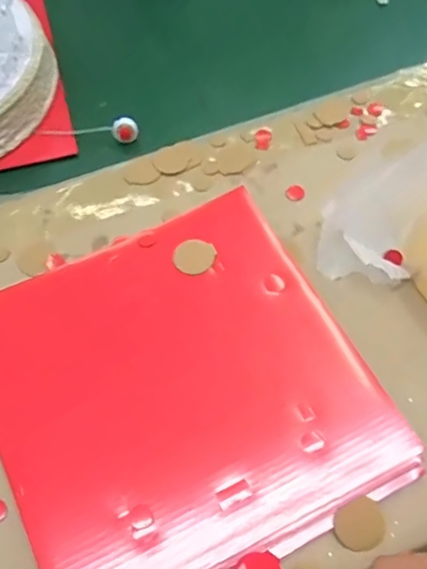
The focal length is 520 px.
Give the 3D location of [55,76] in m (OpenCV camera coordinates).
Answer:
(-0.139, -0.180, 0.475)

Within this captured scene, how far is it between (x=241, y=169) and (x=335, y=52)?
44.3 centimetres

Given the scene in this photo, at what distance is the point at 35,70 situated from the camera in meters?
0.447

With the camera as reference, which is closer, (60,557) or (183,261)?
(60,557)

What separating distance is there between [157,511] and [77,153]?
0.985ft

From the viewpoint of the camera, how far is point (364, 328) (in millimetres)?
356

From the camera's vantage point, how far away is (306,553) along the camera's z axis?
10.89 inches

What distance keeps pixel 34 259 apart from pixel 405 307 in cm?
26.7

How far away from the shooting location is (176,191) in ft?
1.364

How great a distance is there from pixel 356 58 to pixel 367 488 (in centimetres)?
66.5

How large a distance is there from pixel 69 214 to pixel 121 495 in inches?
8.59

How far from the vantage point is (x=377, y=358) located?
0.345m

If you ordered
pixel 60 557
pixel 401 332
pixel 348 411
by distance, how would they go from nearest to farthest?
pixel 60 557 → pixel 348 411 → pixel 401 332

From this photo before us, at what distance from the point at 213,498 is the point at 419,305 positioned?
0.194 metres

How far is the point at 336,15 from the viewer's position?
74.9 cm

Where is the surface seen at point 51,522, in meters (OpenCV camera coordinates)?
(-0.092, 0.135, 0.277)

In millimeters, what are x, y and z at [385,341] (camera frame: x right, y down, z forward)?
(116, 40, 352)

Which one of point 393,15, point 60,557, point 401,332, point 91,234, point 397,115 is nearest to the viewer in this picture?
point 60,557

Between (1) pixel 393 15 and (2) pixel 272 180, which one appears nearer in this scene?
(2) pixel 272 180

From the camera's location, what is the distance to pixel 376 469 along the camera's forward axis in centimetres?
29.5

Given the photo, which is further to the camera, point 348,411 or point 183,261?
point 183,261

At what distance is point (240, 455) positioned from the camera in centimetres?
30.2

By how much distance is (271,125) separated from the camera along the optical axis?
0.454 meters
